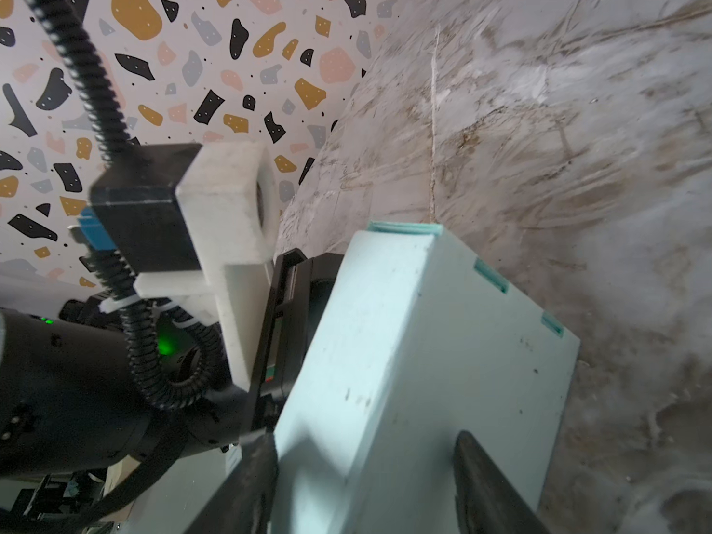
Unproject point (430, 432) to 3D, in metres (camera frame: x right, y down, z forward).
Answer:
(0.020, 0.042, 0.087)

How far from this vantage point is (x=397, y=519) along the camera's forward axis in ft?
0.270

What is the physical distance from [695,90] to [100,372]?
285mm

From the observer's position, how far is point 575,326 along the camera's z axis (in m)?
0.145

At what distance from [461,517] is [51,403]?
14.4 cm

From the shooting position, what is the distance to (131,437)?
0.145 meters

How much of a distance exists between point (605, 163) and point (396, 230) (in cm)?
13.9

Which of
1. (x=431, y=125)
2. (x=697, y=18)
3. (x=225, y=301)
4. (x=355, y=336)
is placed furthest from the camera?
(x=431, y=125)

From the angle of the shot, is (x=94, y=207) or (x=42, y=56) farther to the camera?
(x=42, y=56)

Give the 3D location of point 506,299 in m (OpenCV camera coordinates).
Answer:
(0.049, 0.010, 0.105)

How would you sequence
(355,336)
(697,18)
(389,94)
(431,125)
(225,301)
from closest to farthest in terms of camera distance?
(355,336) < (225,301) < (697,18) < (431,125) < (389,94)

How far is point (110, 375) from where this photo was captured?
0.458ft

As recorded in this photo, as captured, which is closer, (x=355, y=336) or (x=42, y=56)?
(x=355, y=336)

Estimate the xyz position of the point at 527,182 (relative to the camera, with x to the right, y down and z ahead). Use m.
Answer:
(0.105, -0.048, 0.195)

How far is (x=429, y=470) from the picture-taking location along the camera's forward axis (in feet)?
0.288

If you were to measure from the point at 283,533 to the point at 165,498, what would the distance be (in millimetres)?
518

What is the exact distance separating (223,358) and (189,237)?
0.080 metres

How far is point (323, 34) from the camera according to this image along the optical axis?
21.26 inches

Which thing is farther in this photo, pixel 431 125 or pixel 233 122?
pixel 233 122

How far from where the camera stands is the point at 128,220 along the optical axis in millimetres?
93

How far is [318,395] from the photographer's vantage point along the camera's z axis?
9.3 cm

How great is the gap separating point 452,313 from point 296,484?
2.34 inches

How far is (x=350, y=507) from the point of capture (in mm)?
74
